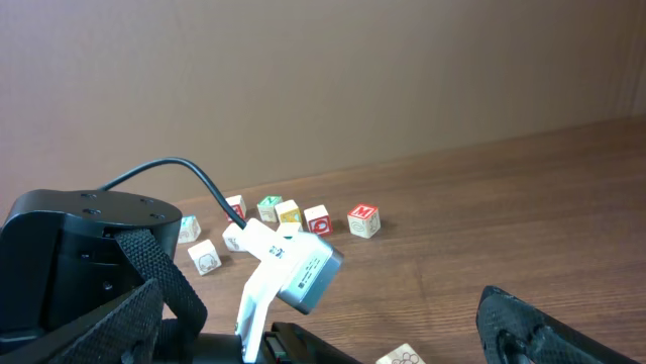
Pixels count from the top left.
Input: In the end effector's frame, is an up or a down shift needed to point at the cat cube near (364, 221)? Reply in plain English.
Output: Shift down.
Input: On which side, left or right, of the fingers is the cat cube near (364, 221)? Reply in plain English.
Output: Confirmed: right.
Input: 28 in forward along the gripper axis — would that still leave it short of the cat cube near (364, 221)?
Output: No.
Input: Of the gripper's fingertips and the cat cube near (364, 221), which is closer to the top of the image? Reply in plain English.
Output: The cat cube near (364, 221) is closer to the top edge than the gripper's fingertips.
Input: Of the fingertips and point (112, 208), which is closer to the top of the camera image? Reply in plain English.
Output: Point (112, 208) is closer to the top edge than the fingertips.
